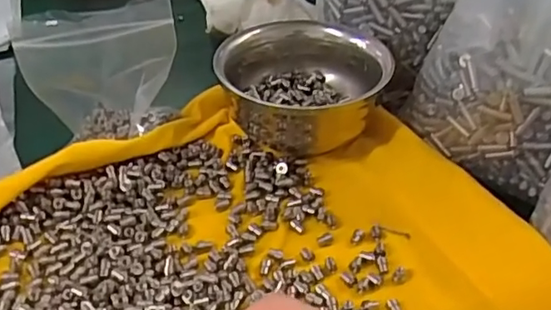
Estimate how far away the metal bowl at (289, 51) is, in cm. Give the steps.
Edges: (212, 68), (395, 68)
Actual size: about 13.6 cm
Apparent size = 395 - 212 = 183 px
Focal length: about 590 px
Distance from the camera = focal length * actual size / apparent size = 590 * 13.6 / 183 = 43.8 cm
